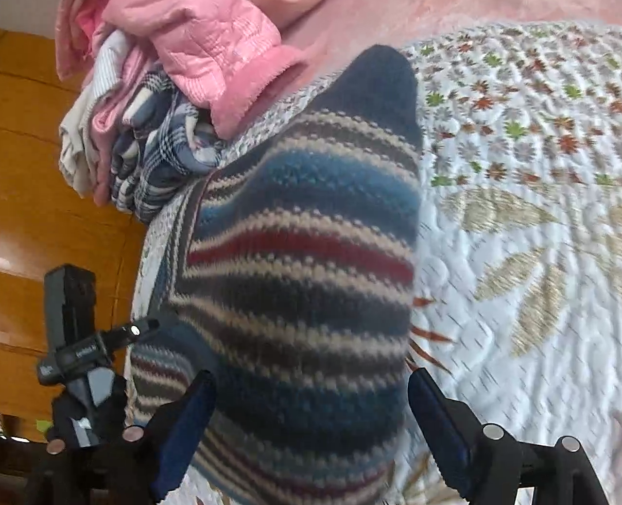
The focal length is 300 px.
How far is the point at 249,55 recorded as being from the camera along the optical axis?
0.316m

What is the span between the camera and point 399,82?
0.138m

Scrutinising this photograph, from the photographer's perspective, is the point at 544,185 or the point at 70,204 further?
the point at 70,204

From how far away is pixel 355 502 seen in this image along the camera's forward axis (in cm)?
9.2

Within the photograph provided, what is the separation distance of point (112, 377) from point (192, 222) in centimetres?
17.9

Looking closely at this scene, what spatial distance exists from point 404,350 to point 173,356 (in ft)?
0.594

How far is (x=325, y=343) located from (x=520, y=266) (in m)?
0.103

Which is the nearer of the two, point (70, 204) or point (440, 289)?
point (440, 289)

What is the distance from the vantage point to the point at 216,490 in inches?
8.87

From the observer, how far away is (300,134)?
4.87 inches

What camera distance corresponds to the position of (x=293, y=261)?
0.360ft

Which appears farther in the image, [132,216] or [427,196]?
[132,216]

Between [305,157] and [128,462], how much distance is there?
0.123 m

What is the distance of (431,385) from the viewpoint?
0.309 feet

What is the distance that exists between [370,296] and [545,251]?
3.71 inches

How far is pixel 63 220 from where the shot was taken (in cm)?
116.0

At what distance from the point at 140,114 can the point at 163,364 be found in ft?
1.232

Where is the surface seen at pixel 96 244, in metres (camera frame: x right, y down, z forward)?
(-1.156, -0.081, 1.315)

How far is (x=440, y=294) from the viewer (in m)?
0.146

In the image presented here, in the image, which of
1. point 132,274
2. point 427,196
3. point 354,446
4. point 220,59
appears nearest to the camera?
point 354,446

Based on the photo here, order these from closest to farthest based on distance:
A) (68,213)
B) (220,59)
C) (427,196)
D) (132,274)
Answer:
(427,196), (220,59), (68,213), (132,274)

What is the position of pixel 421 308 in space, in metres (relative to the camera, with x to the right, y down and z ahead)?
(0.060, 0.029, 0.151)

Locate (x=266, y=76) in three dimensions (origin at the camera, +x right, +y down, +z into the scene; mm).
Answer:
(-52, -211, 307)
